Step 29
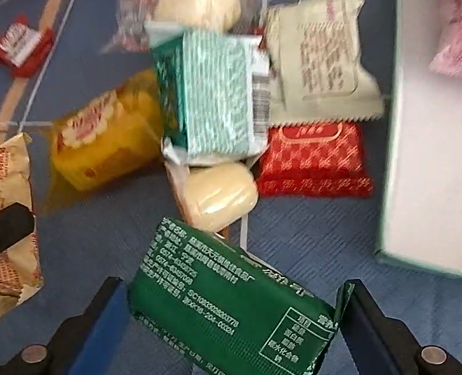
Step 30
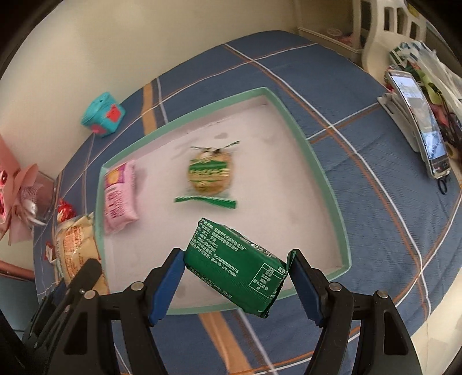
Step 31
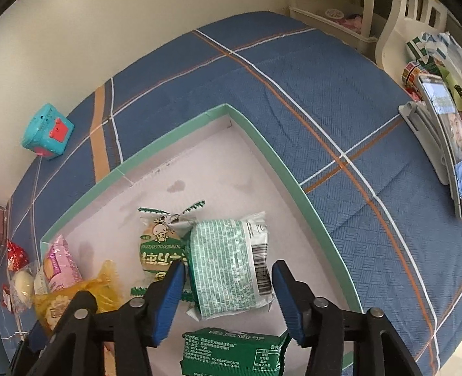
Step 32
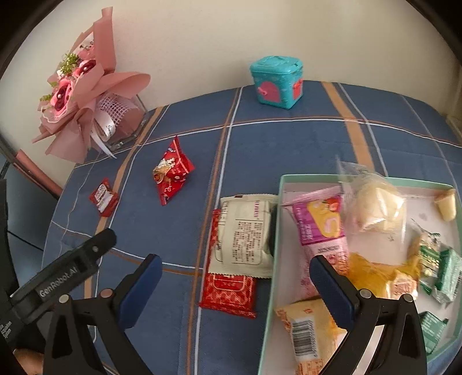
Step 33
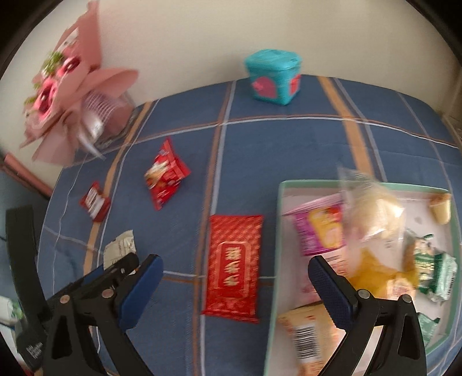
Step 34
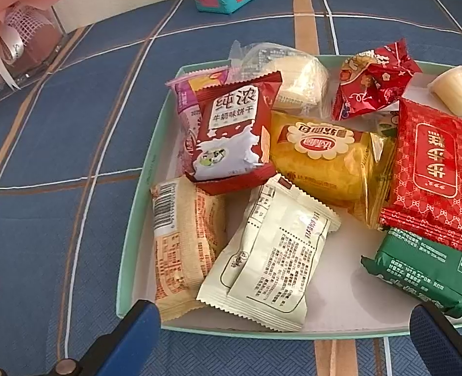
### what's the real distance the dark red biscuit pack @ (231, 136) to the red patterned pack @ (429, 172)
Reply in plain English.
The distance is about 12.7 cm.

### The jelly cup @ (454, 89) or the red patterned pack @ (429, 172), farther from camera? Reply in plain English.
The jelly cup is further away.

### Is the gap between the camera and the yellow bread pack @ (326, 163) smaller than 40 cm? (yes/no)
Yes.

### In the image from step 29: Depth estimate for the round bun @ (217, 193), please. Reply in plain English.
16.4 cm from the camera.

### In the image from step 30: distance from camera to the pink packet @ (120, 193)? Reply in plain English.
I'd estimate 19.7 cm.

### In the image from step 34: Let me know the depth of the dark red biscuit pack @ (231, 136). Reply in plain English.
Somewhere near 17.3 cm.

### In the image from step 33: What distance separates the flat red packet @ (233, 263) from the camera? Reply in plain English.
About 17.9 cm.

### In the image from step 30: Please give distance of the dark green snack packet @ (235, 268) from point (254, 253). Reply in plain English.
They're about 1.5 cm apart.

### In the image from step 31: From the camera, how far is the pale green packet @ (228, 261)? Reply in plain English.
About 11.4 cm from the camera.

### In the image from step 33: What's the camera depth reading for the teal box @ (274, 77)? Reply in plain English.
Depth: 21.9 cm.

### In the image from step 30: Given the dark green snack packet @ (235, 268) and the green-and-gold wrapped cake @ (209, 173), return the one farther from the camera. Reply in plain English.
Probably the green-and-gold wrapped cake.

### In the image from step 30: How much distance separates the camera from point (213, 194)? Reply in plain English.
The depth is 19.0 cm.

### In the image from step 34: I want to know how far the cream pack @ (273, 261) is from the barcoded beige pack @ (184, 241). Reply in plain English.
The distance is about 5.1 cm.

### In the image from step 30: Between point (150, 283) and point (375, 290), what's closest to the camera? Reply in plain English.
That's point (150, 283).

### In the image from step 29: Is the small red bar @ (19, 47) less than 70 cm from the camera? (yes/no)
Yes.

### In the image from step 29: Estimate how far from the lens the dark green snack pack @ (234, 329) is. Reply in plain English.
10.0 cm, roughly.

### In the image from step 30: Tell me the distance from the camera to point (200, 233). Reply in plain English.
It's roughly 11.5 cm from the lens.

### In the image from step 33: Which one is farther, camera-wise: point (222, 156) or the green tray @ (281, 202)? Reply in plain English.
Point (222, 156) is further away.

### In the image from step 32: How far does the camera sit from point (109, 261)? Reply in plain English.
Roughly 22.6 cm.

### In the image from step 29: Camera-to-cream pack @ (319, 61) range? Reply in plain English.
Looks like 17.1 cm.

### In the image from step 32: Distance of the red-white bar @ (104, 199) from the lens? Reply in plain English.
Estimated at 26.2 cm.

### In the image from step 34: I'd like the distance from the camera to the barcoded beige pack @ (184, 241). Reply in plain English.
The barcoded beige pack @ (184, 241) sits about 17.0 cm away.

